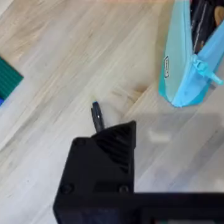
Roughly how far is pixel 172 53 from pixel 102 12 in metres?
0.177

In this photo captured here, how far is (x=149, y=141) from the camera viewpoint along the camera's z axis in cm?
39.0

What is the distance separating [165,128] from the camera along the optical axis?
1.267 feet

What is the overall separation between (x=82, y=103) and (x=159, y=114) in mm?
142

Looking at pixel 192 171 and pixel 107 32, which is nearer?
pixel 192 171

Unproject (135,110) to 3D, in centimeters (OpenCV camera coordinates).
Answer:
(4.2, -0.2, 40.1)

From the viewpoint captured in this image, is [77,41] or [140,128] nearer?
[140,128]

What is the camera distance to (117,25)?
425mm

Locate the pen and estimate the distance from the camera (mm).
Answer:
[97,116], 405 mm

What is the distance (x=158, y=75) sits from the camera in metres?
0.398

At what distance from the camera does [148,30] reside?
41.1 cm

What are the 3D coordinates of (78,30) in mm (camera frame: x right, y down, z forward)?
(-62, -155, 441)

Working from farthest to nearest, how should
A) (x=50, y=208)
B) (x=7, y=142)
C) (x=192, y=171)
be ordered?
1. (x=7, y=142)
2. (x=50, y=208)
3. (x=192, y=171)

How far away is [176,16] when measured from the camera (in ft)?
1.067

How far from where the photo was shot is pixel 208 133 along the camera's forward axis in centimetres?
36.9

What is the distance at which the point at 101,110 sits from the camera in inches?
16.30

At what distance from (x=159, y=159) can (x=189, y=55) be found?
0.181 metres

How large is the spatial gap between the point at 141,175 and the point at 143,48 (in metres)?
0.226
